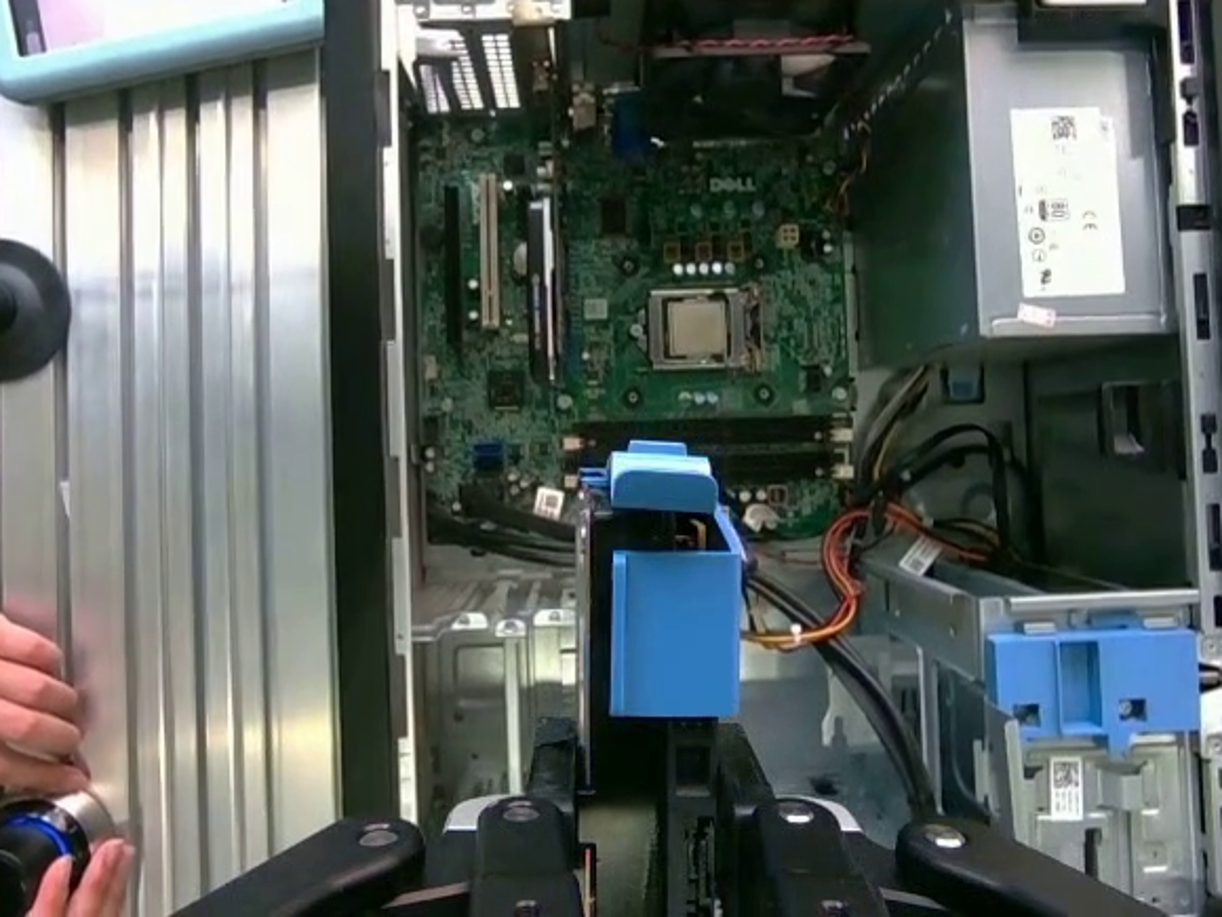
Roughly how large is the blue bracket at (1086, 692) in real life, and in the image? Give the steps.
Physical size ≈ 8.3 cm
Opposite edges: (990, 696), (1197, 689)
Size in the image = √((1197 − 990)² + (696 − 689)²) = 207 px
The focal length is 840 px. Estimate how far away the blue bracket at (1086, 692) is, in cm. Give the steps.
Depth = focal length × physical size ÷ size in the image = 840 × 8.3 ÷ 207 = 33.7 cm
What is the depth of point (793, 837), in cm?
10.5
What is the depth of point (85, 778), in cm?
47.5
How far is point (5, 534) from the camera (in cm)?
48.1
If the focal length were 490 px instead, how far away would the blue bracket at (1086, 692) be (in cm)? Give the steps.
Depth = focal length × physical size ÷ size in the image = 490 × 8.3 ÷ 207 = 19.6 cm
